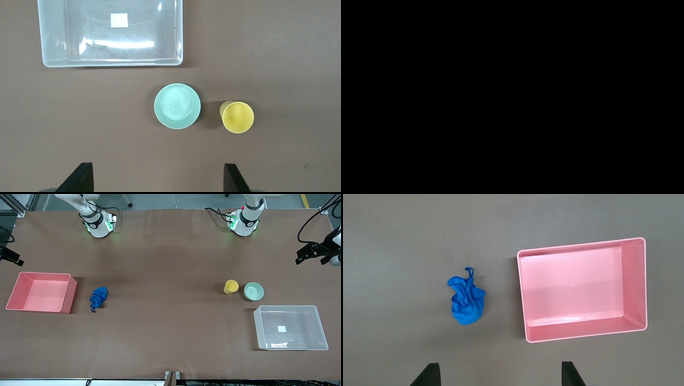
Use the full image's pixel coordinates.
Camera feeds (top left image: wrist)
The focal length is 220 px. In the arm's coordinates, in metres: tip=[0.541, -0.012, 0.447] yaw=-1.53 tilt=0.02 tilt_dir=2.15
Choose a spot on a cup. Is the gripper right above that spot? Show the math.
Cup: at (237, 117)
Going straight down, the gripper lands at: (171, 99)
Offset right in the picture ~ 0.172 m
Offset up in the picture ~ -0.047 m
Picture right, in the arm's axes = (cos(yaw), sin(yaw)) = (cos(-1.53), sin(-1.53)) = (0.041, -0.999)
Picture up, in the arm's axes = (-sin(yaw), cos(yaw)) = (0.999, 0.041)
Move = offset right * picture right + offset up * picture up = 0.172 * (0.041, -0.999) + (-0.047) * (0.999, 0.041) = (-0.040, -0.174) m
Target = tip + move = (0.541, -0.012) + (-0.040, -0.174) = (0.501, -0.186) m
Length of the move = sqrt((-0.040)**2 + (-0.174)**2) = 0.179 m
Lined up (within 0.02 m)? 0.179 >= 0.02, so no
